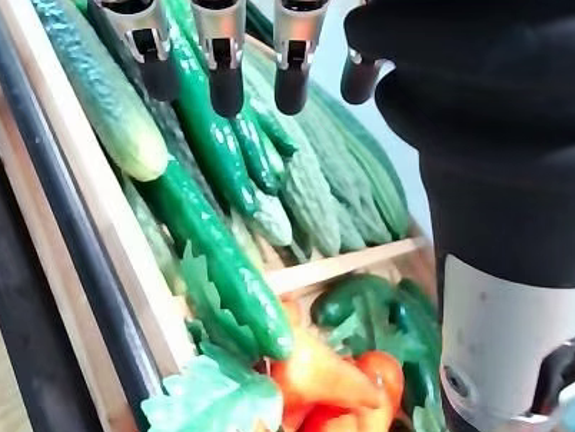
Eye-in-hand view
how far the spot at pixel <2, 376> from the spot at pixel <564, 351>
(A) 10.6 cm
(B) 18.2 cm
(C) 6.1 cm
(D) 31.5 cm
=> (B)
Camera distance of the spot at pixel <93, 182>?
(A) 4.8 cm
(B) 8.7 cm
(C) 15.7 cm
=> (C)
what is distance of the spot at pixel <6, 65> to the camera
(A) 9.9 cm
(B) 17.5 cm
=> (B)
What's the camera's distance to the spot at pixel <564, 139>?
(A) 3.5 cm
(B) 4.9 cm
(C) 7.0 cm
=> (B)
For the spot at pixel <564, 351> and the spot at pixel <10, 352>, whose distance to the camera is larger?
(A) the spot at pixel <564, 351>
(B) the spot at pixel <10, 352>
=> (B)
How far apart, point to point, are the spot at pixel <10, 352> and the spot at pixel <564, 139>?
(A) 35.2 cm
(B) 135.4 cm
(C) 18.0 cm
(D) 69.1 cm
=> (C)
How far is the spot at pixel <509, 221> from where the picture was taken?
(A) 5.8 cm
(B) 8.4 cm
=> (A)
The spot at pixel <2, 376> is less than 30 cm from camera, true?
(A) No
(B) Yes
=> (B)
